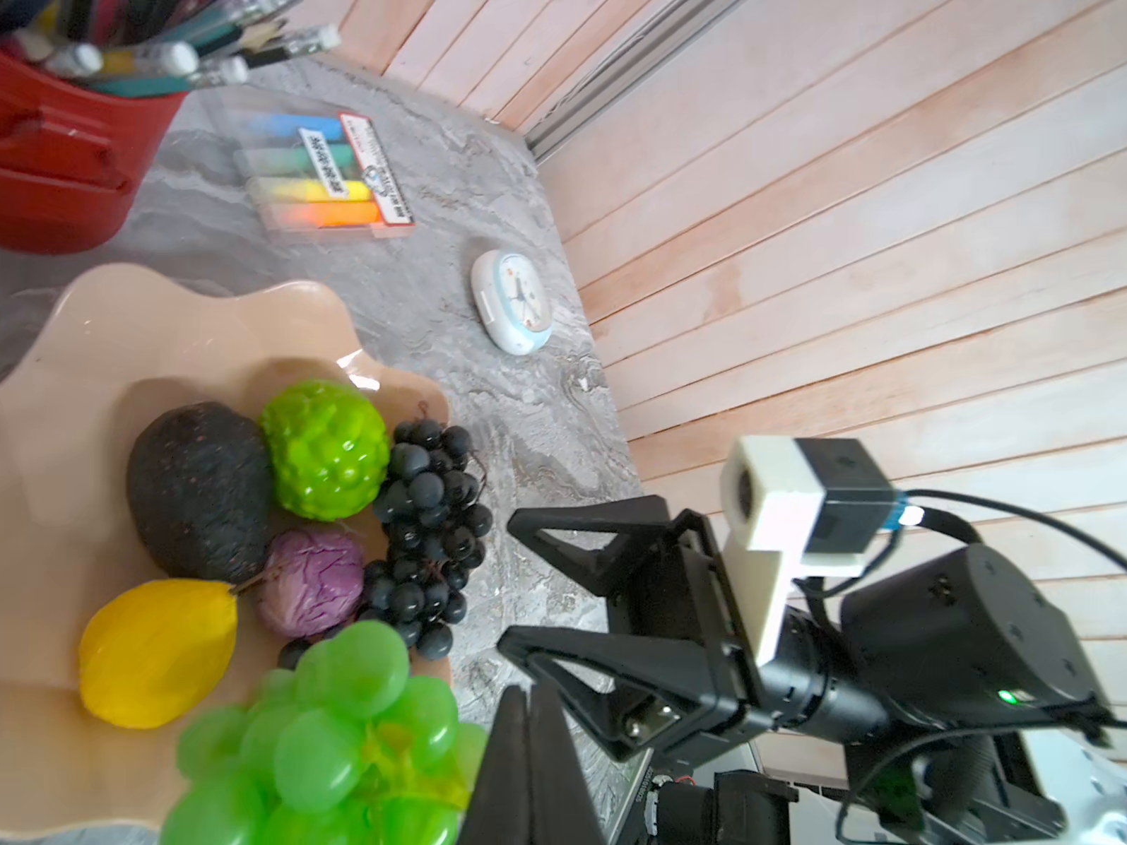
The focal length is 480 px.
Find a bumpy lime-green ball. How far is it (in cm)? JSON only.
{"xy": [322, 425], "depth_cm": 24.3}
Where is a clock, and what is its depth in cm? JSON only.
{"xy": [510, 298], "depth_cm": 47.7}
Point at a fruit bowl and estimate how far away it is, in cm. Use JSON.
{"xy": [1, 534], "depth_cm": 17.7}
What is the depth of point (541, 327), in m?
0.508
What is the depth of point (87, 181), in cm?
19.9
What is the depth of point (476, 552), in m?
0.280
